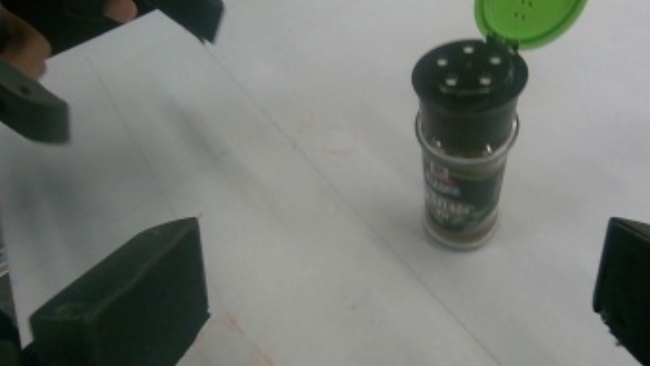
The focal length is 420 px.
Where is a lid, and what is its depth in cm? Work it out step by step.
Location: (527, 10)
Endpoints: (475, 14), (578, 14)
Span in pixels = 578 - 475 = 103 px
True span ≈ 3.7 cm
Depth = focal length · true span / span in pixels = 420 · 3.7 / 103 = 15.1 cm
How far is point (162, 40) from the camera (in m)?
0.387
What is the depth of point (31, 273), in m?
0.261
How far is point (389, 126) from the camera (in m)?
0.284
